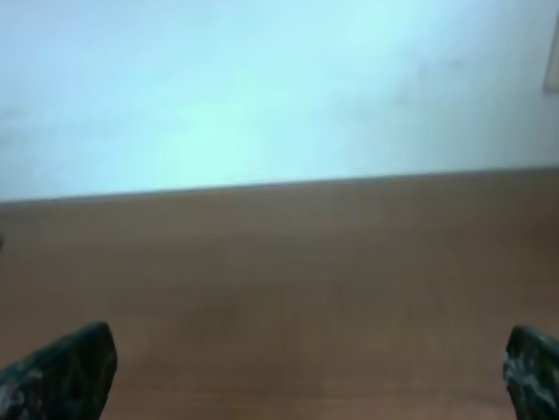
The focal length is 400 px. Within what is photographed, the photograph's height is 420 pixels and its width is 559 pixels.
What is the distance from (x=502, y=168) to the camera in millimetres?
656

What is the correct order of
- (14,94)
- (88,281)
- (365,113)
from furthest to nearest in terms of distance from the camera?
1. (14,94)
2. (365,113)
3. (88,281)

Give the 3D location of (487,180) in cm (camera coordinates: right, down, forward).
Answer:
(34.8, -4.9, 63.7)

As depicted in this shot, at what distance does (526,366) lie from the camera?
0.271ft

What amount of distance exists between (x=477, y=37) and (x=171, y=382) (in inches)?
23.43

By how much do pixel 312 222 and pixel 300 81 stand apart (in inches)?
8.63

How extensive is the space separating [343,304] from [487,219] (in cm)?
26.0

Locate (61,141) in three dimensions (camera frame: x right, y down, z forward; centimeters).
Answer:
(-37.6, -11.9, 71.3)

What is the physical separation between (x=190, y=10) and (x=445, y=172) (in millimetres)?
482

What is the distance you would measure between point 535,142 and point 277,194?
17.35 inches

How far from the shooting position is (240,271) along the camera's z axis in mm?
536

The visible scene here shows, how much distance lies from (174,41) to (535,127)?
1.916 ft

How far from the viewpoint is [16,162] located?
745mm

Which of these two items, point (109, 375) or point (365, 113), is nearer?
point (109, 375)

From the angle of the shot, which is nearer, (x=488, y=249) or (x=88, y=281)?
(x=488, y=249)

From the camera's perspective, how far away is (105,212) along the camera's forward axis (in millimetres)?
726

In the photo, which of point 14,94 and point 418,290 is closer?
point 418,290

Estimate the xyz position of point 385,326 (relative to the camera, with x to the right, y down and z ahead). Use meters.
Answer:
(0.115, 0.125, 0.422)

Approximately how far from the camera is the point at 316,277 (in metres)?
0.504

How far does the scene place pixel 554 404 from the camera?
0.074 metres

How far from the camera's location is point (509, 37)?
0.544 metres

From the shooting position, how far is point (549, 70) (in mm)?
554

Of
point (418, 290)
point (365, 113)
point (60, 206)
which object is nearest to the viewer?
point (418, 290)
